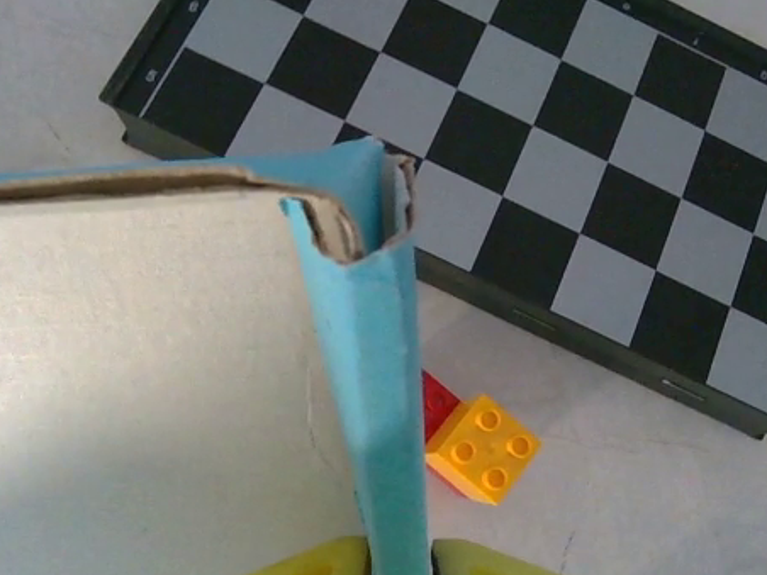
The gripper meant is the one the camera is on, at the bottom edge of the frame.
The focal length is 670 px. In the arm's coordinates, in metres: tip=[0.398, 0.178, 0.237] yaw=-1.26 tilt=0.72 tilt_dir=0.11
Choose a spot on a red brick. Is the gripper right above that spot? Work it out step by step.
Red brick: at (438, 404)
Going straight down, the gripper lands at: (401, 572)
Error right in the picture ≈ 0.051 m
Error up in the picture ≈ 0.048 m
Picture right, in the arm's axes = (cos(yaw), sin(yaw)) = (cos(-1.26), sin(-1.26)) = (0.306, -0.952)
Picture up, in the arm's axes = (-sin(yaw), cos(yaw)) = (0.952, 0.306)
Move = error right × picture right + error up × picture up = 0.051 × (0.306, -0.952) + 0.048 × (0.952, 0.306) = (0.061, -0.034) m
Target = tip + move = (0.398, 0.178) + (0.061, -0.034) = (0.459, 0.144) m
Length of the move = √(0.061² + (-0.034)²) = 0.070 m
Lined up (within 0.02 m)? 0.070 ≥ 0.02, so no
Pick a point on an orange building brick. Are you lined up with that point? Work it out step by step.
Orange building brick: at (484, 446)
Going straight down, the gripper lands at: (401, 572)
Error right in the picture ≈ 0.061 m
Error up in the picture ≈ 0.027 m
Picture right, in the arm's axes = (cos(yaw), sin(yaw)) = (cos(-1.26), sin(-1.26)) = (0.306, -0.952)
Picture up, in the arm's axes = (-sin(yaw), cos(yaw)) = (0.952, 0.306)
Move = error right × picture right + error up × picture up = 0.061 × (0.306, -0.952) + 0.027 × (0.952, 0.306) = (0.044, -0.050) m
Target = tip + move = (0.398, 0.178) + (0.044, -0.050) = (0.442, 0.128) m
Length of the move = √(0.044² + (-0.050)²) = 0.067 m
Lined up (within 0.02 m)? 0.067 ≥ 0.02, so no
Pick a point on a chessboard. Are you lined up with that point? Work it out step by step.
Chessboard: at (537, 133)
Going straight down, the gripper lands at: (401, 572)
Error right in the picture ≈ 0.097 m
Error up in the picture ≈ 0.174 m
Picture right, in the arm's axes = (cos(yaw), sin(yaw)) = (cos(-1.26), sin(-1.26)) = (0.306, -0.952)
Picture up, in the arm's axes = (-sin(yaw), cos(yaw)) = (0.952, 0.306)
Move = error right × picture right + error up × picture up = 0.097 × (0.306, -0.952) + 0.174 × (0.952, 0.306) = (0.195, -0.039) m
Target = tip + move = (0.398, 0.178) + (0.195, -0.039) = (0.593, 0.139) m
Length of the move = √(0.195² + (-0.039)²) = 0.199 m
Lined up (within 0.02 m)? 0.199 ≥ 0.02, so no
